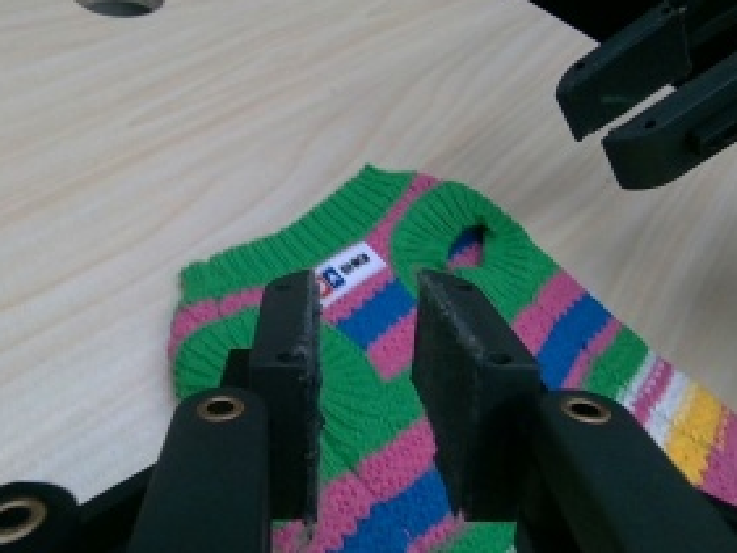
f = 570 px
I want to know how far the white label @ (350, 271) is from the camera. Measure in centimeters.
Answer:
22.0 cm
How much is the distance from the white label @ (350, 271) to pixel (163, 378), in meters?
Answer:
0.079 m
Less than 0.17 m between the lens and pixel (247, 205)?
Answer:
No
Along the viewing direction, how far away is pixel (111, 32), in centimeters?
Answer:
28.3 cm
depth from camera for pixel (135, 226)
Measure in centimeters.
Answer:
21.5 cm
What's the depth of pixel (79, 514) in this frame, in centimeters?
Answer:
5.8 cm
